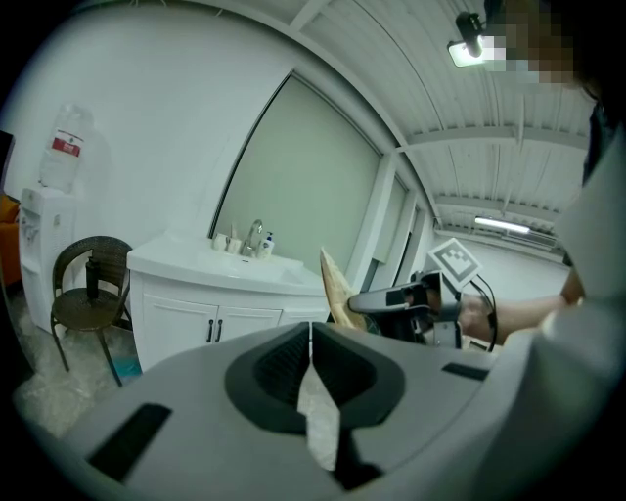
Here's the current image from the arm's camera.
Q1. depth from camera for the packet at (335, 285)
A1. By my estimate, the packet at (335, 285) is 0.20 m from the camera.

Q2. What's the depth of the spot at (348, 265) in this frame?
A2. Along the camera's viewing axis, the spot at (348, 265) is 1.83 m out.

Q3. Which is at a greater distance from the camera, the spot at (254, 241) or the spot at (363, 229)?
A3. Ranking the spot at (254, 241) and the spot at (363, 229) by depth, the farther comes out as the spot at (363, 229).

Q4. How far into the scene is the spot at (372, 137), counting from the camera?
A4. The image puts the spot at (372, 137) at a depth of 1.57 m.

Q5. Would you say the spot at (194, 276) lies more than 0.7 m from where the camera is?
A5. No.

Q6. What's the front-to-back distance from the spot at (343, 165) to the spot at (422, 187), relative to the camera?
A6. The extra depth of the spot at (422, 187) over the spot at (343, 165) is 0.95 m.

